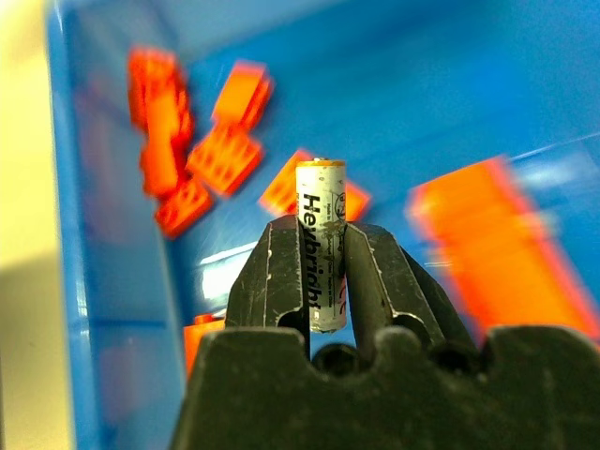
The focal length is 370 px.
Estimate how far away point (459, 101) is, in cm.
20.6
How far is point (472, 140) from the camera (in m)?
0.196
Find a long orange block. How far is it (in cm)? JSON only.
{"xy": [486, 234], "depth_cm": 15.5}
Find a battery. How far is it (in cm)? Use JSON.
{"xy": [320, 177], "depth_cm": 9.5}
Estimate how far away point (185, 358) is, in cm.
18.7
